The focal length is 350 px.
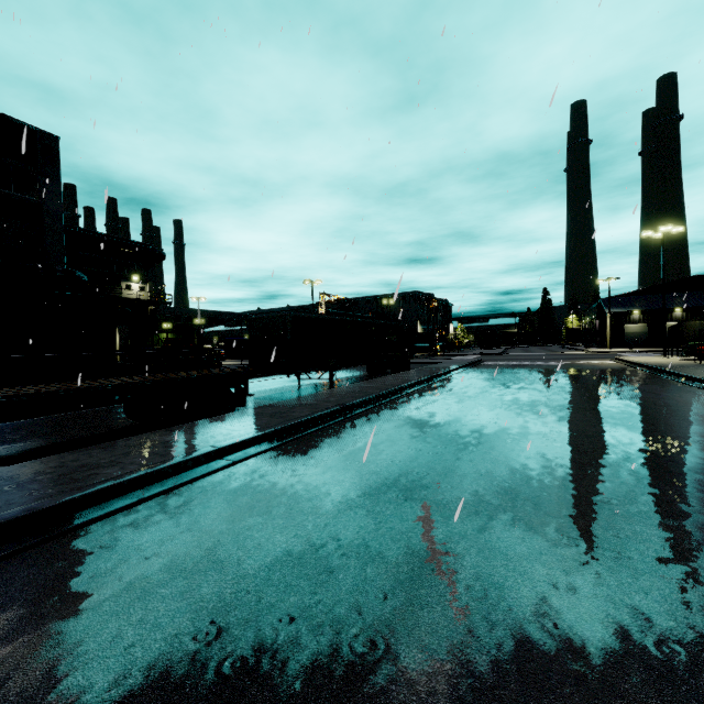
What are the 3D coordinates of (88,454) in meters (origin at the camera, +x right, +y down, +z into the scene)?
(-5.08, 1.98, 6.79)

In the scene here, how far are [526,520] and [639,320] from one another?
217 feet

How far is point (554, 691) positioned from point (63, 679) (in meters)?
3.22

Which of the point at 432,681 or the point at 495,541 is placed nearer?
the point at 432,681

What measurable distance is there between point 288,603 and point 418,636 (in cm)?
111

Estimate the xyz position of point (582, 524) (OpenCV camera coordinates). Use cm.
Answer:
(269, 201, 411)

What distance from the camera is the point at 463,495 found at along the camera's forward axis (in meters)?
4.99

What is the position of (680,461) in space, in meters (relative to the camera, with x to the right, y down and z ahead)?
(5.61, 1.87, 6.01)

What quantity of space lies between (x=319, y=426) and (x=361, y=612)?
6.55 m

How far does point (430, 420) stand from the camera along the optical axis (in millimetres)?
9859

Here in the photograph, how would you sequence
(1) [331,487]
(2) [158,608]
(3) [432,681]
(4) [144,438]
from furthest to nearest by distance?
(4) [144,438], (1) [331,487], (2) [158,608], (3) [432,681]

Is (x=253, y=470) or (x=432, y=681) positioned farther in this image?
(x=253, y=470)

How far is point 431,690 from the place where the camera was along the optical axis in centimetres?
221

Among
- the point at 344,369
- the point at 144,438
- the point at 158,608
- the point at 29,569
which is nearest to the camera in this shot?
the point at 158,608

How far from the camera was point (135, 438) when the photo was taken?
7977 mm

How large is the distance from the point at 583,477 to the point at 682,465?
190 cm

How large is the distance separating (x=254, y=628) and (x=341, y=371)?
26613 millimetres

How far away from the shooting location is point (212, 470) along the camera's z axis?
624 centimetres

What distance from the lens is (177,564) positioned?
3.62m

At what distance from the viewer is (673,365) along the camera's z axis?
69.2 ft

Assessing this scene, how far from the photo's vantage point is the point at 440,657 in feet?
8.02

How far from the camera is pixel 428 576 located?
3285 mm

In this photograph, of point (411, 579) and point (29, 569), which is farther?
point (29, 569)
